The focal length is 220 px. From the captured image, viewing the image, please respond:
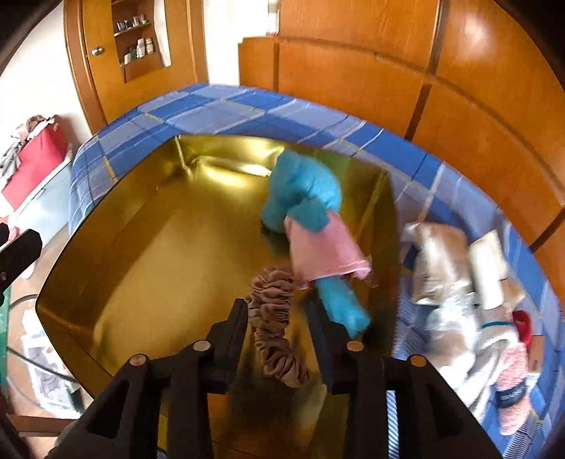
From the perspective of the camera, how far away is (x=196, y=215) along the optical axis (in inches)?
8.64

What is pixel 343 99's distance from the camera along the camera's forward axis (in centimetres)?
38.8

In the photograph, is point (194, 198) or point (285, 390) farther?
point (194, 198)

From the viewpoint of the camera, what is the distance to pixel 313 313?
10.3 cm

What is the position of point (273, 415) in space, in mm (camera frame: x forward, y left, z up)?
(119, 3, -118)

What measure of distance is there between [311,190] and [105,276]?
0.719 feet

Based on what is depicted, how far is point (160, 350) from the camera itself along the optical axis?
5.57 inches

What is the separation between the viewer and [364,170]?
20.4 centimetres

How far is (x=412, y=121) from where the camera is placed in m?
0.31

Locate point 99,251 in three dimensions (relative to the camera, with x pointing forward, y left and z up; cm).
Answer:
(17.7, 19.2, -0.6)

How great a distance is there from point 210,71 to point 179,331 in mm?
1885

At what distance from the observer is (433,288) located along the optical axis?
0.488 feet

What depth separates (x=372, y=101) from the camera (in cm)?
34.4

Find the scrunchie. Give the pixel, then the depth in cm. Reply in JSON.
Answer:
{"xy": [275, 325], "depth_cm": 11.8}

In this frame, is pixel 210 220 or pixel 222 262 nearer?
pixel 222 262

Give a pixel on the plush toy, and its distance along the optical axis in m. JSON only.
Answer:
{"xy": [307, 197], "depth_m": 0.151}

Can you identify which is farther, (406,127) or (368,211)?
(406,127)

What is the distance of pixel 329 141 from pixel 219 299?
28.2cm

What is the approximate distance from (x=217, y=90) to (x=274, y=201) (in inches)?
22.22

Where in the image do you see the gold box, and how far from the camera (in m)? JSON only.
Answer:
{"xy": [141, 230], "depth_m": 0.209}
